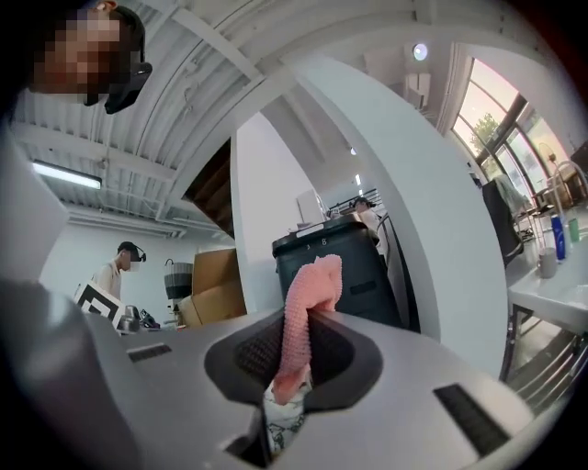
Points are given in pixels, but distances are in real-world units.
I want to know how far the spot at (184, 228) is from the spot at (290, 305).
~136in

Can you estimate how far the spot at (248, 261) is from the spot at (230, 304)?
~13in

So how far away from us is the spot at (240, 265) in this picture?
~33in

